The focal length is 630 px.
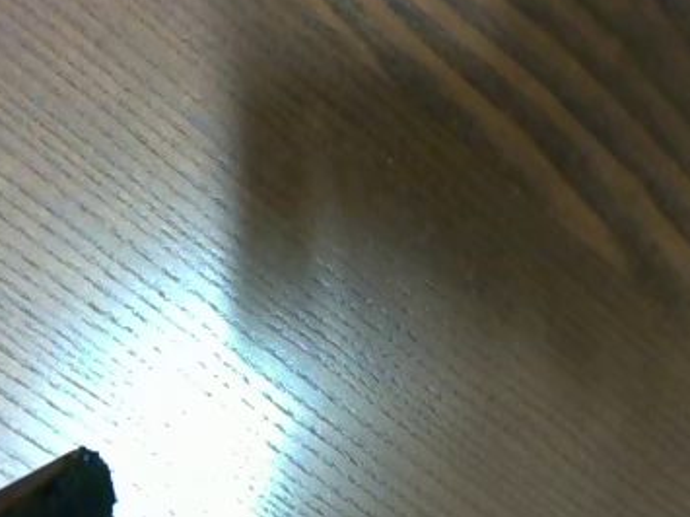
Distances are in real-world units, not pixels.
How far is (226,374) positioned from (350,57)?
84mm

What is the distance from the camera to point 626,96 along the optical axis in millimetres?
148

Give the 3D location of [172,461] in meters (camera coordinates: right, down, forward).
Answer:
(-0.044, 0.052, 0.167)

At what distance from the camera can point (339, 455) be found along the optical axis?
0.543 feet

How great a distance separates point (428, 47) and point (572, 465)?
0.115 metres

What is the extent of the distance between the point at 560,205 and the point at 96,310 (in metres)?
0.118

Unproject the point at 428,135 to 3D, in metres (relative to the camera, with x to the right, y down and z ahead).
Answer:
(0.020, -0.030, 0.151)

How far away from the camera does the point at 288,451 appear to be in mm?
166

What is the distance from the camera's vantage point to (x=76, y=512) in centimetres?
9.2

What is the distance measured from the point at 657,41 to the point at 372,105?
0.071 metres

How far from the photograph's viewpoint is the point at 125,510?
16.9 cm

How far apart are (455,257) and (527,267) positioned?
1.9 centimetres

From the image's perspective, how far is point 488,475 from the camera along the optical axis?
0.166m

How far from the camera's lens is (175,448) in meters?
0.166

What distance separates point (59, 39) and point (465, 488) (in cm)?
14.9

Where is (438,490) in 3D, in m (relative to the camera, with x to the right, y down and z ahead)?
(0.025, 0.062, 0.167)

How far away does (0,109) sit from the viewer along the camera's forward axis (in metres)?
0.152

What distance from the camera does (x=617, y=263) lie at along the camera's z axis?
0.155 meters
